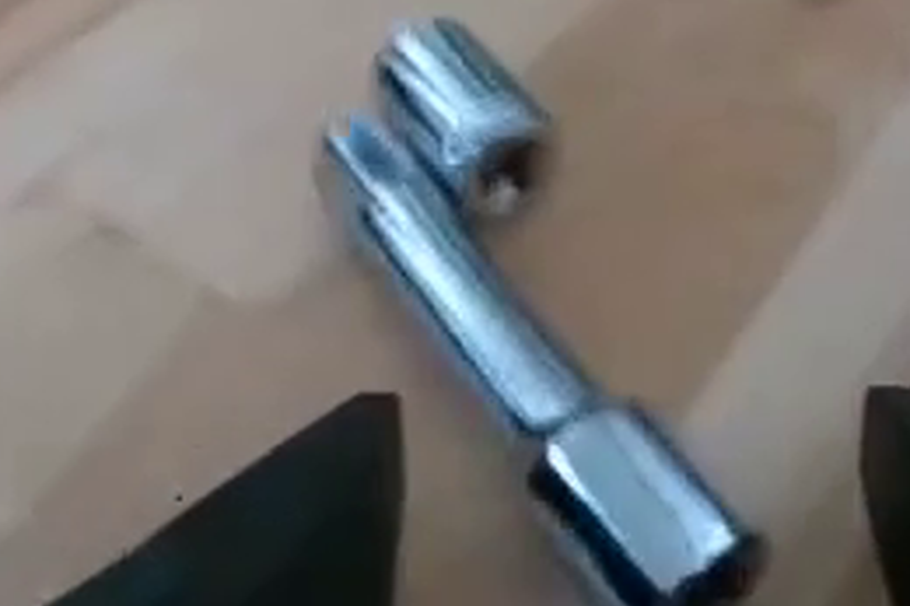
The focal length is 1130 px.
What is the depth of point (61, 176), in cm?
14.2
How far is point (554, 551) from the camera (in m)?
0.110
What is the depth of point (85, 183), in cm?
14.1
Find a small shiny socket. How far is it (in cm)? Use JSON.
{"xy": [460, 110], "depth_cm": 12.8}
